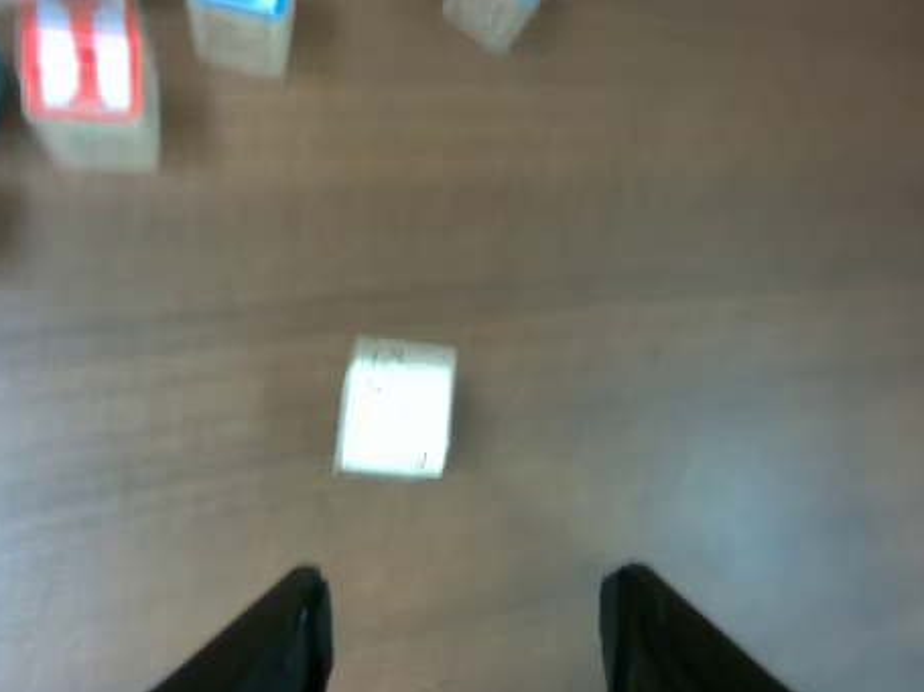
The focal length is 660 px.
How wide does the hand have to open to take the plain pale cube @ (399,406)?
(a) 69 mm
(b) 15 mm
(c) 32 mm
c
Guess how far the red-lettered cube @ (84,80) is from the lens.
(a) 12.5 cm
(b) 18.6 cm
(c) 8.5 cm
b
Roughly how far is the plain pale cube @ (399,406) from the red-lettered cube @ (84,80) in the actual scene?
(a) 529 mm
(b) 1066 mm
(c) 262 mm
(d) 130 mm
d
